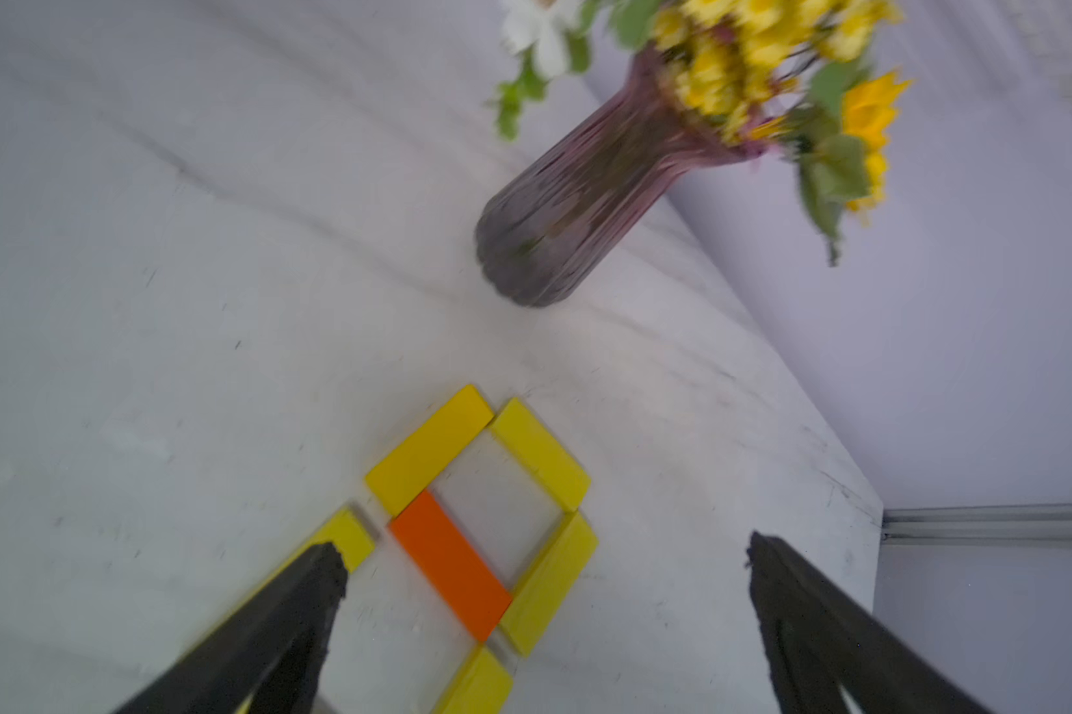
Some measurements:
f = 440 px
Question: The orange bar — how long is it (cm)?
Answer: 8.9 centimeters.

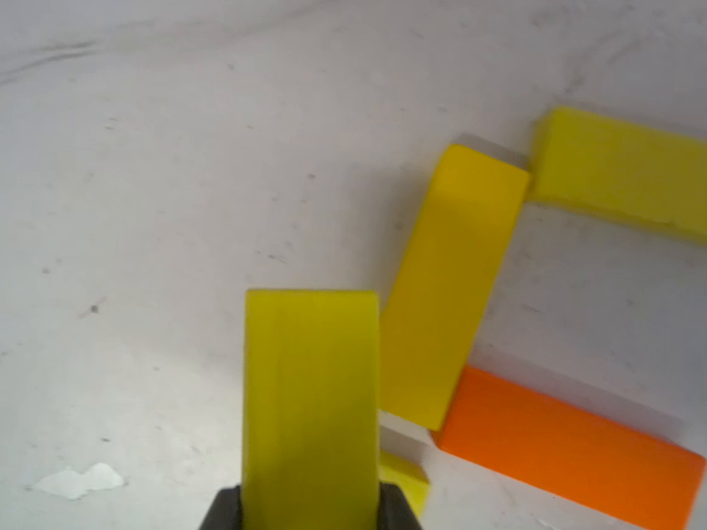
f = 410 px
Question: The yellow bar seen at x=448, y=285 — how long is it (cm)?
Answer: 9.0 centimeters.

